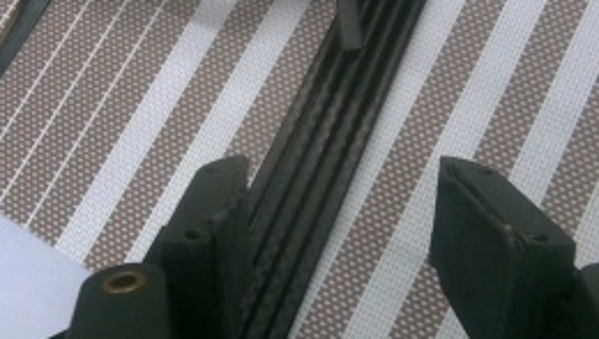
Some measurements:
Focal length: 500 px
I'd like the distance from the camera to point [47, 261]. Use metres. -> It's about 0.156 m away.
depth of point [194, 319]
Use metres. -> Looks like 0.074 m.
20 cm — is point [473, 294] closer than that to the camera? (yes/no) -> Yes
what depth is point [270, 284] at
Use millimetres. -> Somewhere near 144 mm.
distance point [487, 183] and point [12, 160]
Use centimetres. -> Approximately 14.9 cm.
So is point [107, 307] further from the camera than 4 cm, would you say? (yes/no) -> Yes
